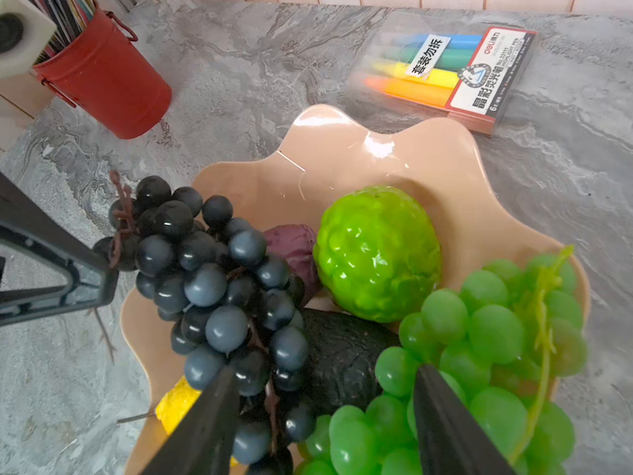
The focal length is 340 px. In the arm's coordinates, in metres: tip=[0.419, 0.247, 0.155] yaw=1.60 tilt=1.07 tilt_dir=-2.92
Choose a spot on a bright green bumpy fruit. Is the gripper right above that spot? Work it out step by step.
Bright green bumpy fruit: at (377, 255)
Going straight down, the gripper lands at: (376, 398)
Offset right in the picture ~ 0.011 m
Offset up in the picture ~ 0.059 m
Picture right, in the arm's axes = (cos(yaw), sin(yaw)) = (cos(1.60), sin(1.60)) = (-0.029, 1.000)
Picture up, in the arm's axes = (-sin(yaw), cos(yaw)) = (-1.000, -0.029)
Move = offset right * picture right + offset up * picture up = 0.011 * (-0.029, 1.000) + 0.059 * (-1.000, -0.029) = (-0.059, 0.009) m
New position = tip + move = (0.419, 0.247) + (-0.059, 0.009) = (0.360, 0.256) m
Length of the move = sqrt((-0.059)**2 + 0.009**2) = 0.060 m
Lined up (within 0.02 m)? 0.060 >= 0.02, so no
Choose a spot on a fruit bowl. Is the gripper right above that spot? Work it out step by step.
Fruit bowl: at (331, 158)
Going straight down, the gripper lands at: (376, 398)
Offset right in the picture ~ -0.023 m
Offset up in the picture ~ 0.148 m
Picture right, in the arm's axes = (cos(yaw), sin(yaw)) = (cos(1.60), sin(1.60)) = (-0.029, 1.000)
Picture up, in the arm's axes = (-sin(yaw), cos(yaw)) = (-1.000, -0.029)
Move = offset right * picture right + offset up * picture up = -0.023 * (-0.029, 1.000) + 0.148 * (-1.000, -0.029) = (-0.147, -0.027) m
New position = tip + move = (0.419, 0.247) + (-0.147, -0.027) = (0.272, 0.220) m
Length of the move = sqrt((-0.147)**2 + (-0.027)**2) = 0.149 m
Lined up (within 0.02 m)? 0.149 >= 0.02, so no
